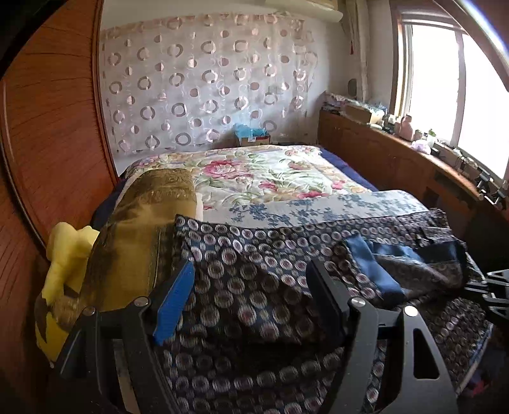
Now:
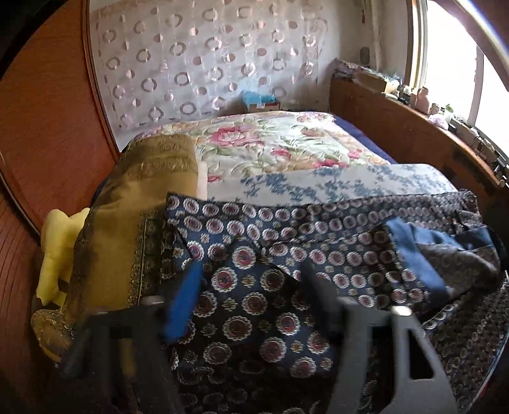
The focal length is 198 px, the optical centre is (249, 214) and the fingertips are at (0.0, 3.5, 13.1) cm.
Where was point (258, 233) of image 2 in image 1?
[241, 246]
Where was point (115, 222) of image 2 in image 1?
[134, 232]
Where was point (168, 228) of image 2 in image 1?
[177, 238]
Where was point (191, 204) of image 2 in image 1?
[193, 223]
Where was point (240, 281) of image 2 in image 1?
[226, 271]
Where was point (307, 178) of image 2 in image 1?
[283, 207]
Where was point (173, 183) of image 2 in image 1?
[177, 208]
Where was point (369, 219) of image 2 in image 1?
[332, 237]
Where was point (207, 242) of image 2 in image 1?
[204, 249]
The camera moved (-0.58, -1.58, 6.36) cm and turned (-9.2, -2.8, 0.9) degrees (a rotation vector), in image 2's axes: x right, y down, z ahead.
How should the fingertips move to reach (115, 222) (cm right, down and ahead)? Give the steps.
Match in image 1: (134, 232)
Lens distortion: too large to triangulate
Estimated depth ~ 14.2 cm
Right of the camera ~ -11.6 cm
Down from the camera ~ 0.7 cm
From the fingertips = (right, down, depth) - fingertips = (-11.6, 0.7, 14.2) - (0.0, 3.5, 13.1) = (-11.6, -2.8, 1.1) cm
Between the fingers? no
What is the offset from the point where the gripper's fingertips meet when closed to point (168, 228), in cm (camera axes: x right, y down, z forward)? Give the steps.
Match in image 1: (177, 238)
Lens distortion: small
With the camera's turn undone = (177, 238) rotated by (9.2, 2.8, -0.9) degrees = (188, 207)
Disparity in y = 207 - 228 = -21 px
Pixels from centre = 207 - 214 = -7 px
Depth = (focal length * move down - pixels from centre * move ahead) / disparity = (198 * (-1.58) - (-7) * 6.36) / (-21) = (-312.84 - (-44.52)) / (-21) = -268.32 / (-21) = 12.8 cm
Right of the camera ~ -5.6 cm
Down from the camera ~ 1.0 cm
From the fingertips = (right, down, depth) - fingertips = (-5.6, 1.0, 12.8) - (0.0, 3.5, 13.1) = (-5.6, -2.5, -0.3) cm
Between the fingers? no
